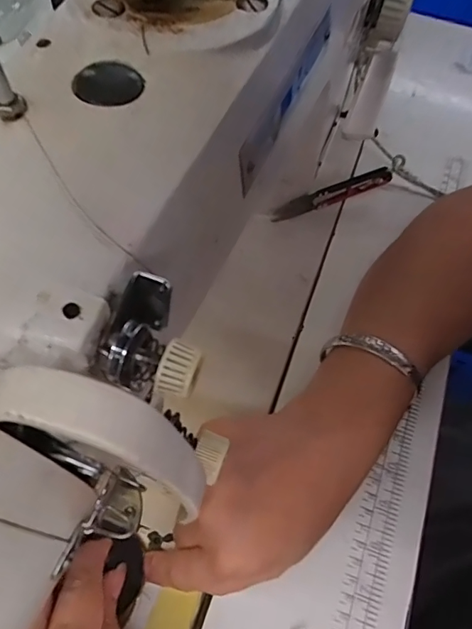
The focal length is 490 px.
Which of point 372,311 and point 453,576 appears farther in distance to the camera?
point 453,576

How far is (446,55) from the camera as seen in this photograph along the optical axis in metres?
0.51

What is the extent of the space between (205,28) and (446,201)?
25.5 centimetres

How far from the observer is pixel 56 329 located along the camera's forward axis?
0.12 meters

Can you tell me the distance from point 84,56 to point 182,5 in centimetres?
3.8

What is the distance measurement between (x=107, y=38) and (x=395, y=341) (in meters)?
0.21

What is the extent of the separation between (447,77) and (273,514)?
487 mm

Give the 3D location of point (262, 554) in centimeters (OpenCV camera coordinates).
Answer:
(1.3, 11.3, 22.9)

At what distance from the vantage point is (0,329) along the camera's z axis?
0.372 ft

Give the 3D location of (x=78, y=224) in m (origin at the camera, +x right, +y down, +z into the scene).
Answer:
(-0.041, -0.023, 0.127)

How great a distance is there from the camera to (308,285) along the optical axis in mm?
386

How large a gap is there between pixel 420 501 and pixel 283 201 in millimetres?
244

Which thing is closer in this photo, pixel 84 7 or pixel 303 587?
pixel 84 7

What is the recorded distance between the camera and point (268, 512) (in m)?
0.24

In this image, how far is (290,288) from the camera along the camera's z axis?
15.06 inches

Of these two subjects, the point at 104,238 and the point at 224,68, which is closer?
the point at 104,238

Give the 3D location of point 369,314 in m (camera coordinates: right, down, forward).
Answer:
(0.085, 0.000, 0.310)

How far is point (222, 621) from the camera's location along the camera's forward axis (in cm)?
27.7

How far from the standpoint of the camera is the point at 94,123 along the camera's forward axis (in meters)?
0.14

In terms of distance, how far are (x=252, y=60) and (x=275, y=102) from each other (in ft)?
0.09

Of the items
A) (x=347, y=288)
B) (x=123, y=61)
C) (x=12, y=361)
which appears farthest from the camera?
(x=347, y=288)

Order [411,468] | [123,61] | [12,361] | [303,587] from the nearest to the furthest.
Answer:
1. [12,361]
2. [123,61]
3. [303,587]
4. [411,468]

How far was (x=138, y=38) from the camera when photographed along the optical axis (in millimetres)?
163
